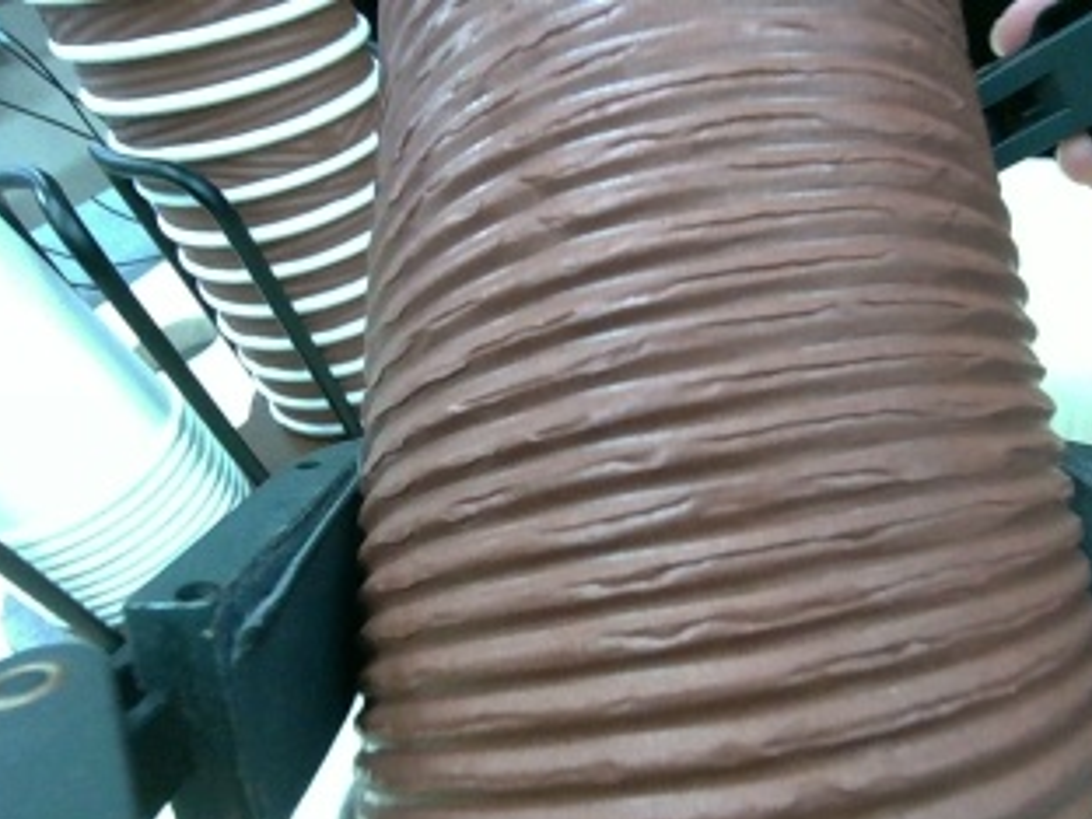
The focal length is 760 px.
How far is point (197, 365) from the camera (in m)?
0.374
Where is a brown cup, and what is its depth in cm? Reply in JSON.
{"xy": [729, 435], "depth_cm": 5.3}
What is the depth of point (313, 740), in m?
0.071
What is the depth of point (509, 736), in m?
0.054
